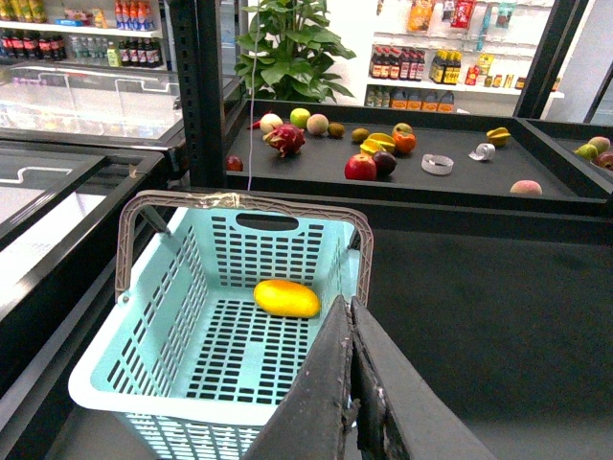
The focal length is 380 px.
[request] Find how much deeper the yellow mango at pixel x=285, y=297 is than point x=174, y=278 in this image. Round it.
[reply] The yellow mango at pixel x=285, y=297 sits 0.11 metres further back.
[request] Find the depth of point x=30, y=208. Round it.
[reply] Its depth is about 0.67 metres.
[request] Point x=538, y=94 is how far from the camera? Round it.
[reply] Somewhere near 1.88 metres.
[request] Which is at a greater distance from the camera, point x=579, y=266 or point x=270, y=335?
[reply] Point x=579, y=266, I'd say.
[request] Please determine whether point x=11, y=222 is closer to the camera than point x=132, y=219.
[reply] No
